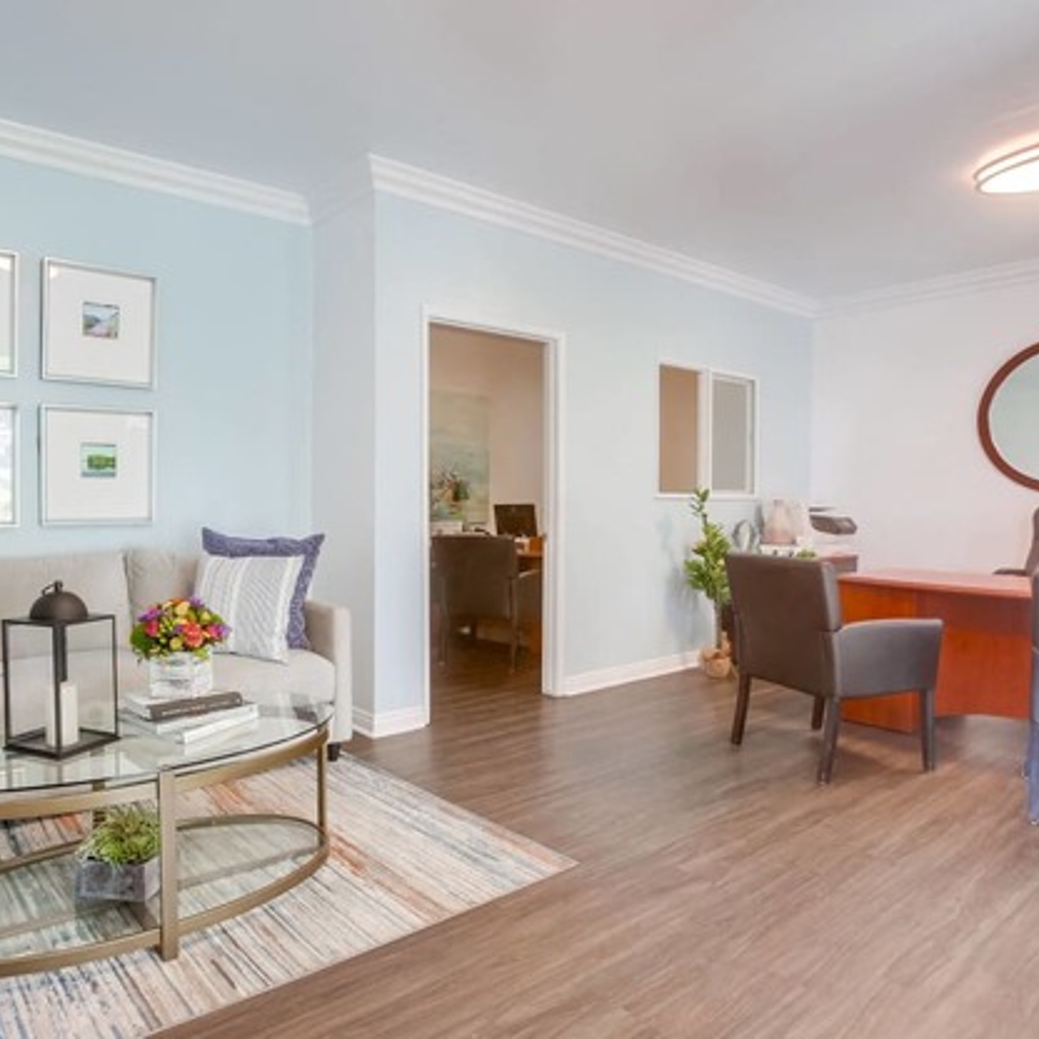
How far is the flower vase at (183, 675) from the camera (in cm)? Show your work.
Endpoints: (146, 675), (213, 675)
Physical size ≈ 21.3 cm
Size in pixels = 213 - 146 = 67 px
Focal length ≈ 810 px
Distance from the camera = focal length · physical size / size in pixels = 810 · 21.3 / 67 = 257.5 cm
